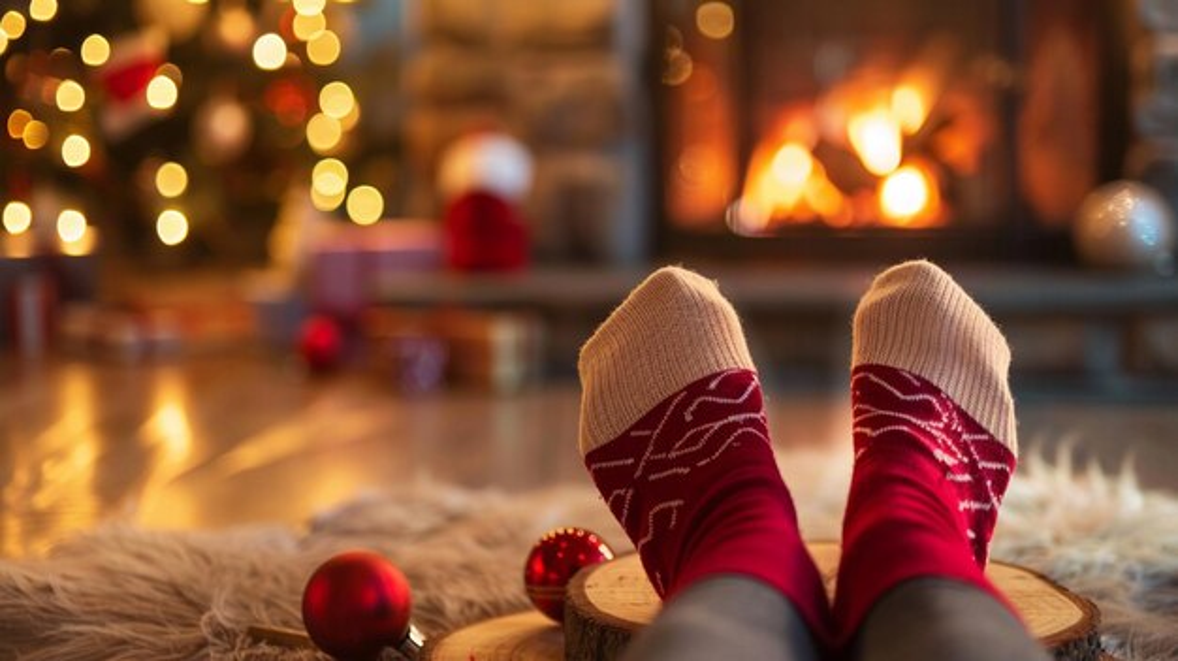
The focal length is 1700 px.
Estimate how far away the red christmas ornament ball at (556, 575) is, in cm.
137.5
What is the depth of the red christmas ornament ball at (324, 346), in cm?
350.8
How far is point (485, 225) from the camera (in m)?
3.527
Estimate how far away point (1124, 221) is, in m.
3.236
